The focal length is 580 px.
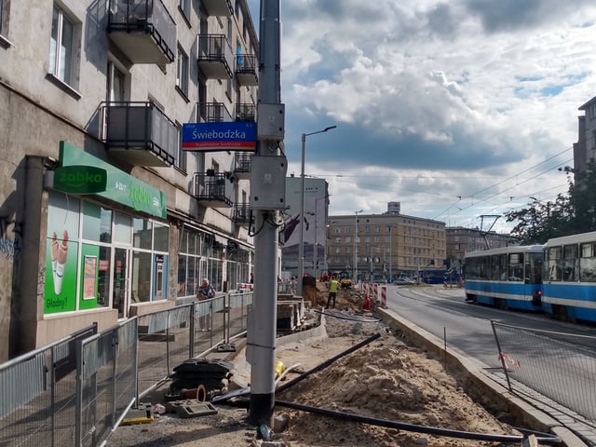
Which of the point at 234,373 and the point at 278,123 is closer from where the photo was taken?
the point at 278,123

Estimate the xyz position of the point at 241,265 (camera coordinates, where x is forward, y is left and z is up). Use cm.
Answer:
(3762, 361, -274)

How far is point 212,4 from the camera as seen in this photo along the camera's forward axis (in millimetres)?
25509

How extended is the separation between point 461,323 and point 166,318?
593 inches

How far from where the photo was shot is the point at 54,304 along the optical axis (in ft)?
38.8

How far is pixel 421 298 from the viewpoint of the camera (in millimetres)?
42846

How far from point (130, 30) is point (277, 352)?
881 centimetres

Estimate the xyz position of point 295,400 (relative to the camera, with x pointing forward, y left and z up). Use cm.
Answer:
(827, 3, -253)

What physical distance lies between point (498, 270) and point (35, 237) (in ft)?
78.6

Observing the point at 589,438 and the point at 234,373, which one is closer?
the point at 589,438

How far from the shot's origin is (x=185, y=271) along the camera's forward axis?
74.9 ft

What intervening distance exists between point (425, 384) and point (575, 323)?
51.3 feet

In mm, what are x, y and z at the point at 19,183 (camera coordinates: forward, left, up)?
(10821, 5053, 719)

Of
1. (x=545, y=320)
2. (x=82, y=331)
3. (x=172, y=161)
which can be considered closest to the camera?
(x=82, y=331)

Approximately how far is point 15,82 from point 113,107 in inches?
163

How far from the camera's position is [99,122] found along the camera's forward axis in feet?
47.1

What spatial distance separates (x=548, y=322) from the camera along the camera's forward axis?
21907 mm

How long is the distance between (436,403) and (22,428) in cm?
493

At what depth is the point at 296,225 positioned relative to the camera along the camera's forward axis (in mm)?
51531

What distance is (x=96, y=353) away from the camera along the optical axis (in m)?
5.12

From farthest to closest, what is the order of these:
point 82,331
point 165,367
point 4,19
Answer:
point 4,19
point 165,367
point 82,331

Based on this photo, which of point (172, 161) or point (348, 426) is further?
point (172, 161)

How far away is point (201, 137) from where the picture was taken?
7293 mm
